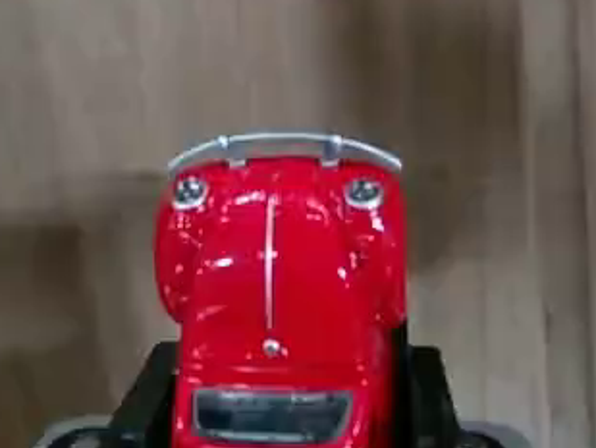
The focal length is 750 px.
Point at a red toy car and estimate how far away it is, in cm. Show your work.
Pixel: (280, 253)
Endpoints: (178, 363), (394, 363)
Size in the image = 394 - 178 = 216 px
True size ≈ 3.6 cm
Depth = focal length × true size / size in the image = 750 × 3.6 / 216 = 12.5 cm
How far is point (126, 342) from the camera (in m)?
0.210
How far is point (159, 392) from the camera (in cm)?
12.7
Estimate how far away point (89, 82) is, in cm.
19.1
